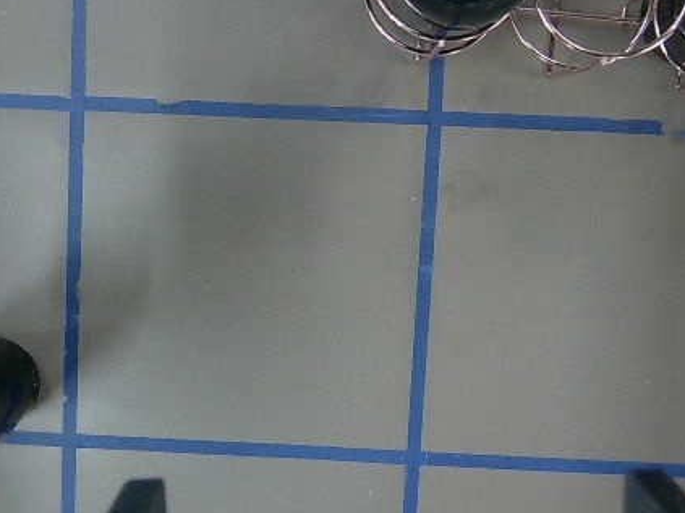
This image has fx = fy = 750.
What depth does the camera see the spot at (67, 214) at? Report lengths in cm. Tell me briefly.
About 52 cm.
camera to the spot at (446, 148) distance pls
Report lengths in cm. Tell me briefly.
Depth: 51 cm.
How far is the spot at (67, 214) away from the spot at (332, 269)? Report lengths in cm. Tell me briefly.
approx 19 cm
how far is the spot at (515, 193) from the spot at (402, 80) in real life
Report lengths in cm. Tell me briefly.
Roughly 11 cm.
